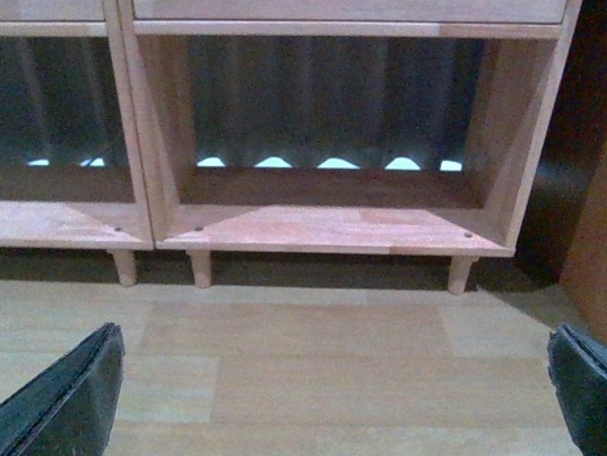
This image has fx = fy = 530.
Work out how far the point at (443, 8) is from the camera's viewpoint. I need it in m. Leave out the unit.

0.662

Distance of the point at (256, 421) relative to the point at (473, 446), in m? Leave out the unit.

0.291

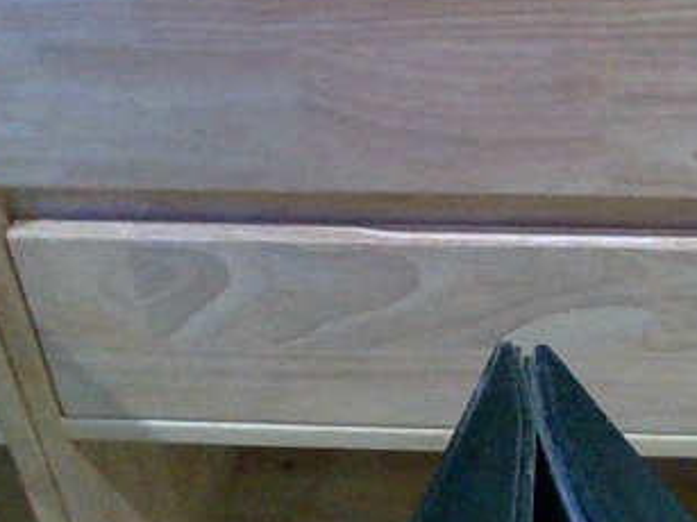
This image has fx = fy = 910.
Work out how far the point at (296, 44) is from the camera's viewpoint. I need it in m. Leave out the unit.

0.384

Distance of the point at (137, 253) relative to the point at (296, 44), in m? Leave out the unit.

0.151

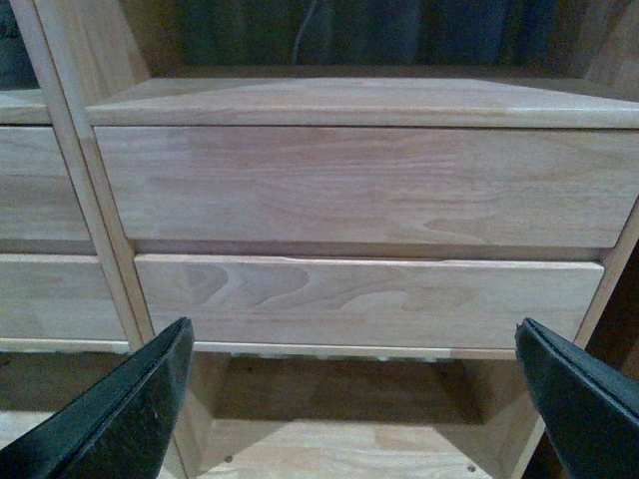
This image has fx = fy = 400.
Work out how far the point at (450, 58) is from the camera's viewpoint. I need it in m. Leave out the unit.

0.725

Distance of the point at (238, 228) relative to the point at (450, 58), in m? Leave out the unit.

0.543

